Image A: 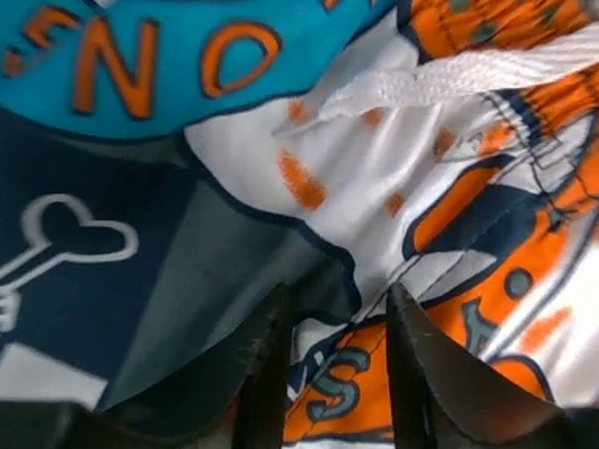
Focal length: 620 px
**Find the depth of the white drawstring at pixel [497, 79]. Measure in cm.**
approximately 13.5 cm

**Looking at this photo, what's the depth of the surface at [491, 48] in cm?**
approximately 13.8 cm

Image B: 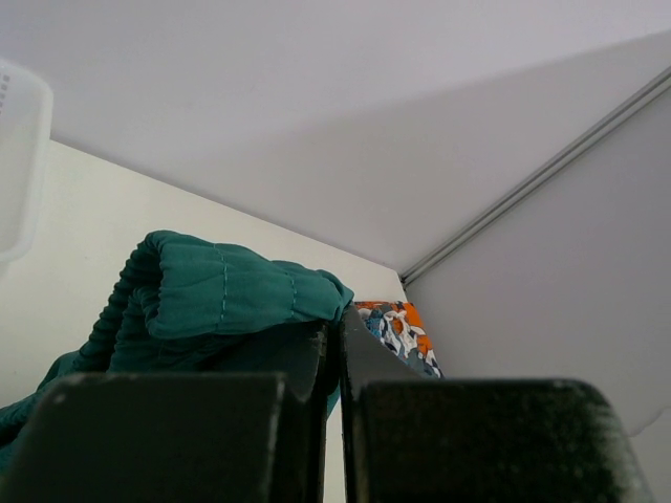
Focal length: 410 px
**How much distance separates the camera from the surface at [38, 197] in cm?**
approximately 50.0 cm

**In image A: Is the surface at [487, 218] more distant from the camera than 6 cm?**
yes

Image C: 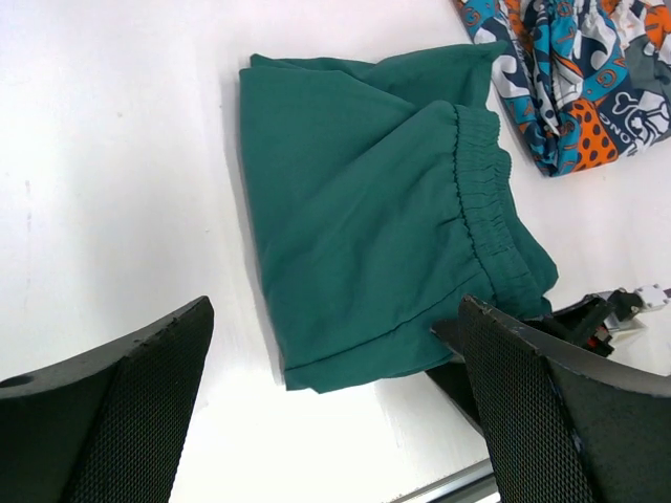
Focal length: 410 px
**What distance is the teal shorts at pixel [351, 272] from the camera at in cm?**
approximately 33.1 cm

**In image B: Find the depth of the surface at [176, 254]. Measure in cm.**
approximately 11.0 cm

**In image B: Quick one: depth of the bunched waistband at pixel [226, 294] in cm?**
approximately 10.7 cm

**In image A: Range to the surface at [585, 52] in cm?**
approximately 13.8 cm

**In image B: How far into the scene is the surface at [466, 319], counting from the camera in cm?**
approximately 104.9 cm

